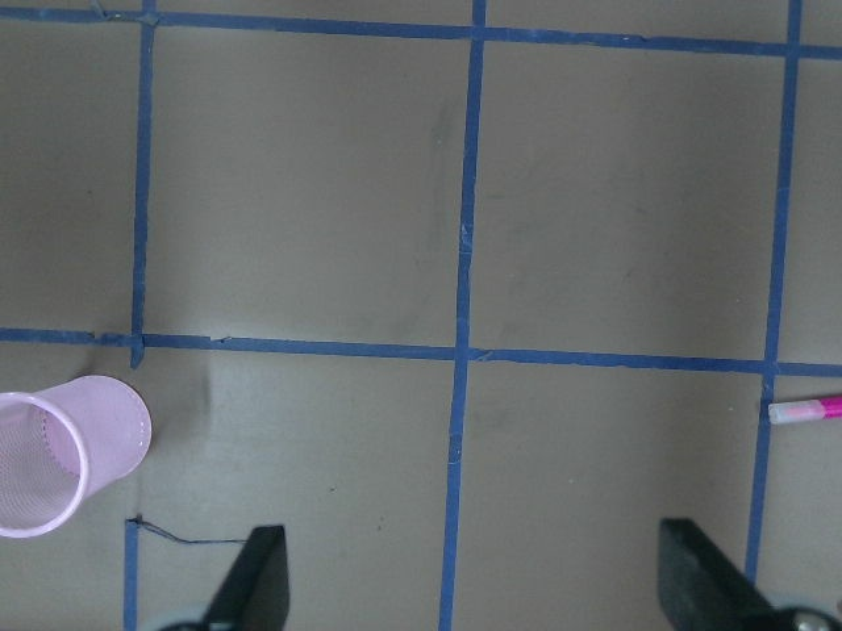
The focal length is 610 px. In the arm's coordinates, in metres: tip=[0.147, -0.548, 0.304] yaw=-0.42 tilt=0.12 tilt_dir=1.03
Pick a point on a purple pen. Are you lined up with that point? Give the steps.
Purple pen: pixel (817, 408)
Spot straight below the gripper: (436, 393)
Error right in the picture ≈ 0.290 m
Error up in the picture ≈ -0.019 m
Picture right, in the arm's axes = (cos(yaw), sin(yaw)) = (cos(-0.42), sin(-0.42)) = (0.913, -0.408)
Picture up, in the arm's axes = (-sin(yaw), cos(yaw)) = (0.408, 0.913)
Move = error right * picture right + error up * picture up = 0.290 * (0.913, -0.408) + (-0.019) * (0.408, 0.913) = (0.257, -0.136) m
Goal = tip + move = (0.147, -0.548) + (0.257, -0.136) = (0.404, -0.684) m
Length of the move = sqrt(0.257^2 + (-0.136)^2) = 0.291 m
Lined up (within 0.02 m)? 0.291 >= 0.02, so no
